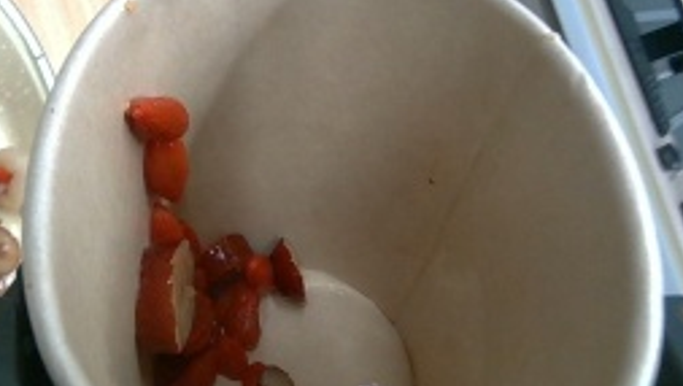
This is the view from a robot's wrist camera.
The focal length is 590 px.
I need to know if point <557, 338> is closer than 20 centimeters to the camera. Reply YES or NO. -> YES
What distance is point <25, 147> from the camera at? (in centimetres) Tell me briefly. -> Somewhere near 18.4 centimeters.
Tell me the distance from the camera to point <9, 44>. (in centimetres) Tell me briefly. -> I'd say 17.9 centimeters.
What's the range from the camera to point <74, 379>? (in centimetres) Tell me briefly. -> Its depth is about 5.6 centimeters.
